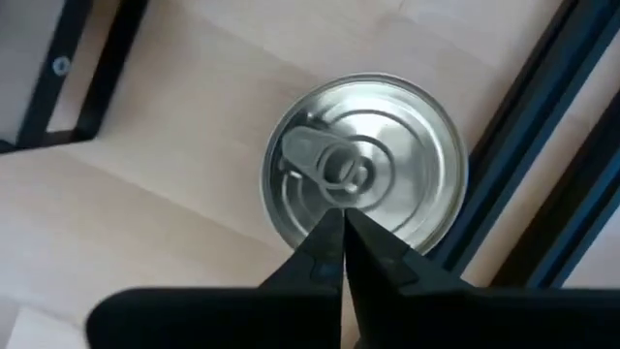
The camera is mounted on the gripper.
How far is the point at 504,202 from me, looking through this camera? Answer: ~18.0 centimetres.
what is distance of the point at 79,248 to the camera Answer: ~18.8 centimetres.
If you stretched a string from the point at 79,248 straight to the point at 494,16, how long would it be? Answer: ~27.1 centimetres.
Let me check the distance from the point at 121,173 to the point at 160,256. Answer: ~5.4 centimetres.
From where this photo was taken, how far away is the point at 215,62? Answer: ~16.7 centimetres.
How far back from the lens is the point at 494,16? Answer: ~16.9 centimetres.
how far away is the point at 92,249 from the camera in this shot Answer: ~18.8 centimetres.
